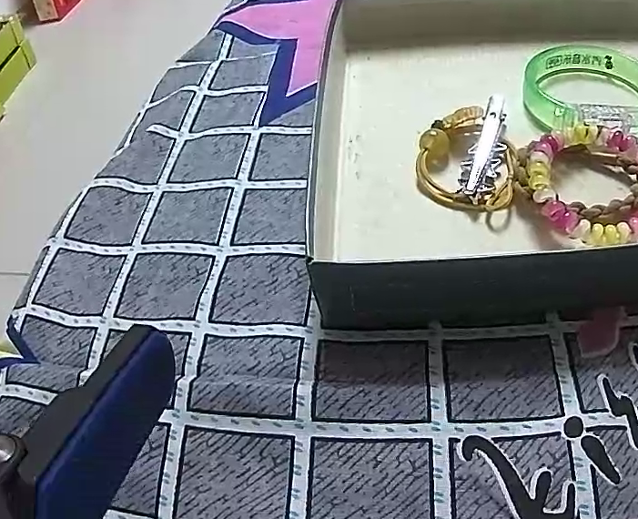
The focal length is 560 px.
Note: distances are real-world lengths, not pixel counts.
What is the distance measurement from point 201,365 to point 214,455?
36mm

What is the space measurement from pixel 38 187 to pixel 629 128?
4.188 ft

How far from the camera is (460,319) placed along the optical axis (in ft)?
0.636

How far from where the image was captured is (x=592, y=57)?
0.883 ft

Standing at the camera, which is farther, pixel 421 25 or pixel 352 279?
pixel 421 25

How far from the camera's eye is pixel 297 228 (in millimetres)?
236

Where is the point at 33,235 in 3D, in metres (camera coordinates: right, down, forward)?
(-0.620, -0.030, 1.105)

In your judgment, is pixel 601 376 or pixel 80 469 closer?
pixel 80 469

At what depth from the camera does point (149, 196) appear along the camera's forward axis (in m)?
0.265

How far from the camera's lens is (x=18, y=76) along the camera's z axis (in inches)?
61.07

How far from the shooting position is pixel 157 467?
6.92 inches

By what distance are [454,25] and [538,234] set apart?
0.541ft

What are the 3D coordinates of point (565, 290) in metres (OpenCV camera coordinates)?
(0.083, 0.013, 0.179)

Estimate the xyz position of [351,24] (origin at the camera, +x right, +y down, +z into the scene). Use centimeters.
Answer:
(1.7, -14.0, 31.5)

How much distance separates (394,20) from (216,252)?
0.601ft

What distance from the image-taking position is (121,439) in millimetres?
88

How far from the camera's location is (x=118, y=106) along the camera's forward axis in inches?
54.01

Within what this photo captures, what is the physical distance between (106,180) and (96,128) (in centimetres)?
118.5

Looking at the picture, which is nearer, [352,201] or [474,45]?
[352,201]

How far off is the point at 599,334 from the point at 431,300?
0.204 feet

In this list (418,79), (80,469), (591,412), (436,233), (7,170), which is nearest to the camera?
(80,469)

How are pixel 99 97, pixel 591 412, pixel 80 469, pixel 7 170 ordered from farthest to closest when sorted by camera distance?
1. pixel 99 97
2. pixel 7 170
3. pixel 591 412
4. pixel 80 469

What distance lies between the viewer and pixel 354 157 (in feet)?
0.852
